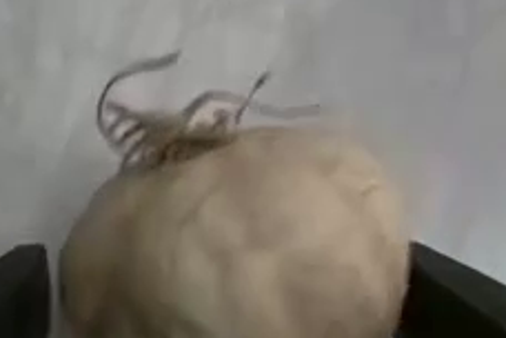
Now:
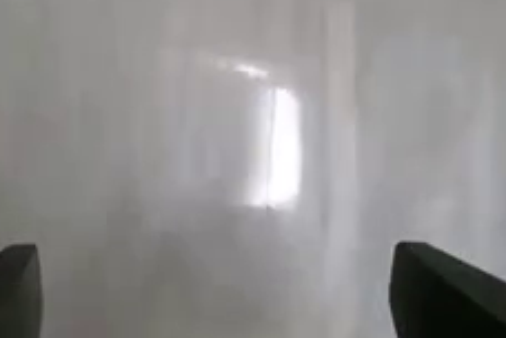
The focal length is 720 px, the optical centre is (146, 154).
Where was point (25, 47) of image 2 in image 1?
out of view
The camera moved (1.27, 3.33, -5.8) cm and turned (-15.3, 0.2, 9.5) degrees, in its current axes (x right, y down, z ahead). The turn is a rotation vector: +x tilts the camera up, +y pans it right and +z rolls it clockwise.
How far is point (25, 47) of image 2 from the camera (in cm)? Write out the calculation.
Match in image 1: out of view, so can't triangulate
Depth by eye ≈ 18.5 cm
